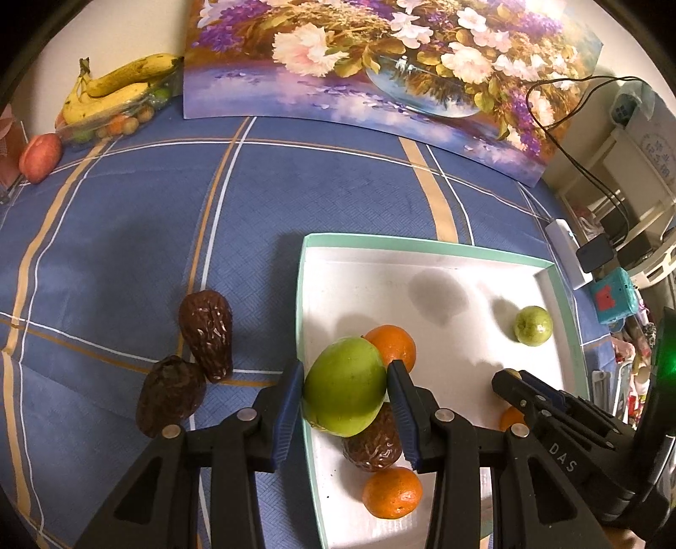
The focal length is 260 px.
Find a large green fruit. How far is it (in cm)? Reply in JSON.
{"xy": [346, 382], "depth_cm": 10.6}
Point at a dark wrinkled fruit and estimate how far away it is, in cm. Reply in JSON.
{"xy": [205, 315], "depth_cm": 13.1}
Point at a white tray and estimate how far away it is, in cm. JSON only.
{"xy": [459, 298], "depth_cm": 20.9}
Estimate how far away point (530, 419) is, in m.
0.116
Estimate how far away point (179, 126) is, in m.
0.225
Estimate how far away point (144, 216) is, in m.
0.169
